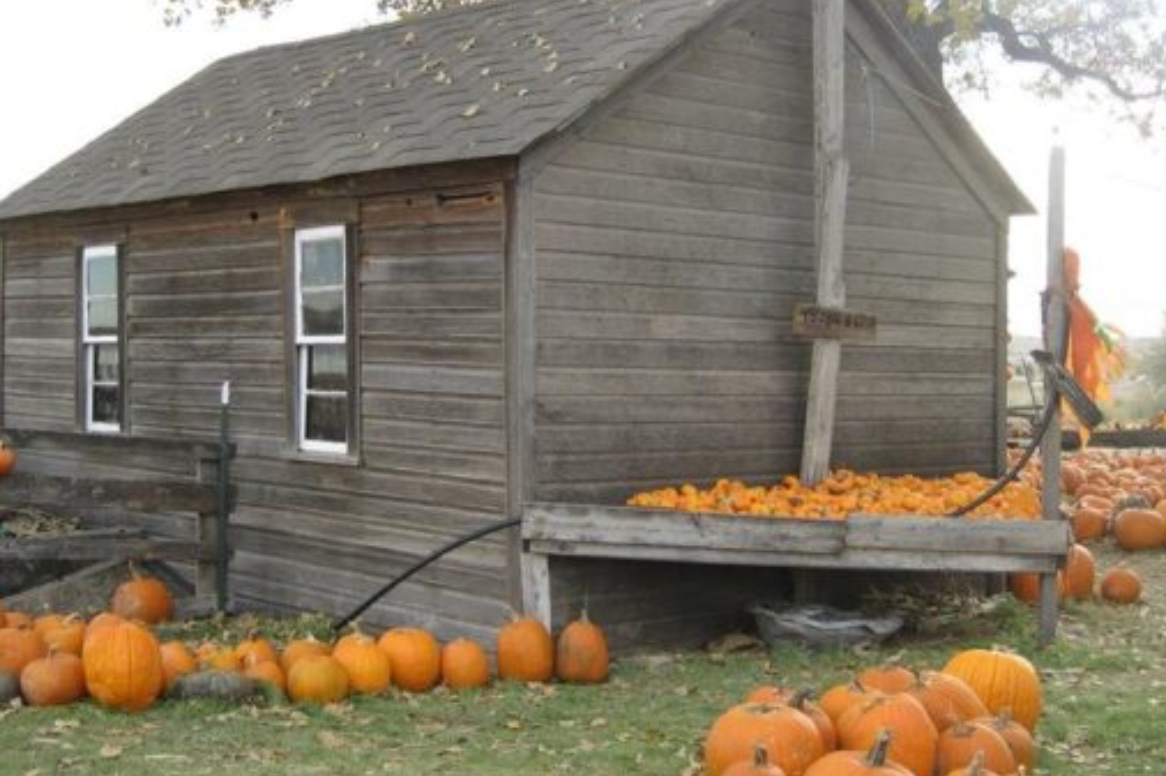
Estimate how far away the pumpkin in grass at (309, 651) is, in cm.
928.1
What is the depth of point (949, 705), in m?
6.574
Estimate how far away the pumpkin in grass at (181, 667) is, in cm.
905.5
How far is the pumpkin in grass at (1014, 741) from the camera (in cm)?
636.7
